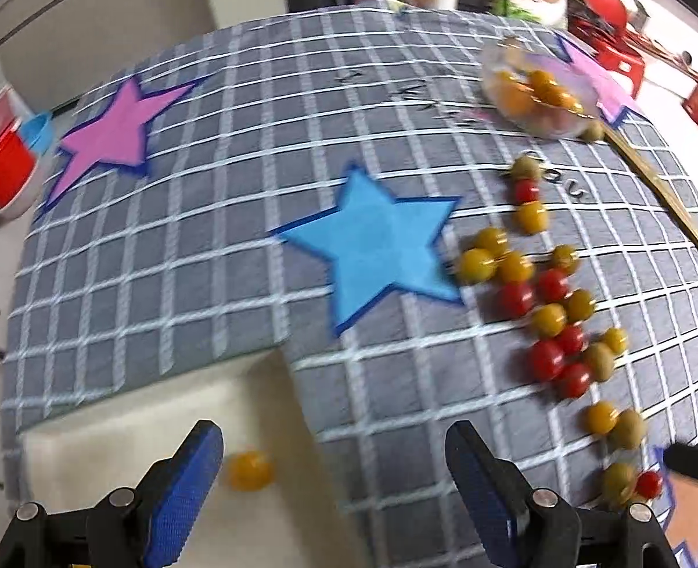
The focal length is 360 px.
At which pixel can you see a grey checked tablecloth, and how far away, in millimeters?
(225,177), 262 millimeters

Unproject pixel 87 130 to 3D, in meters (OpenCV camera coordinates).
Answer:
(-0.306, -0.197, 0.318)

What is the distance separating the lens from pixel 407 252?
0.751 feet

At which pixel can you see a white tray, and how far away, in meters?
(155, 427), 0.182 meters

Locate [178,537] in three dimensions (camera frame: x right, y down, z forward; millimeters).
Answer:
(-42, 61, 65)

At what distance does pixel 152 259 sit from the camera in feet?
0.766

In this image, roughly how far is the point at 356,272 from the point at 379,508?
0.140 m

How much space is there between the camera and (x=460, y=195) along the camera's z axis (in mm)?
249

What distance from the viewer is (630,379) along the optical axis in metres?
0.187

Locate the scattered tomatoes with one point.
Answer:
[550,311]

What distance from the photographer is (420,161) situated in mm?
264

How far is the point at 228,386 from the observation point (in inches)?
7.61

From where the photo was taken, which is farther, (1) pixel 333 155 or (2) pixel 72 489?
(1) pixel 333 155

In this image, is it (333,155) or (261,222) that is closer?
(261,222)

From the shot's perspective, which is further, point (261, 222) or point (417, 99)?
point (417, 99)

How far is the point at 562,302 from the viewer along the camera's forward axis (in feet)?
0.677

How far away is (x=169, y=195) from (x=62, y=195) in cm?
14.9

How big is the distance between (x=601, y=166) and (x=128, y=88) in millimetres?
540

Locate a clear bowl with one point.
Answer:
(533, 89)

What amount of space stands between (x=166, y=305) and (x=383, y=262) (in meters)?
0.145

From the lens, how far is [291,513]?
161mm
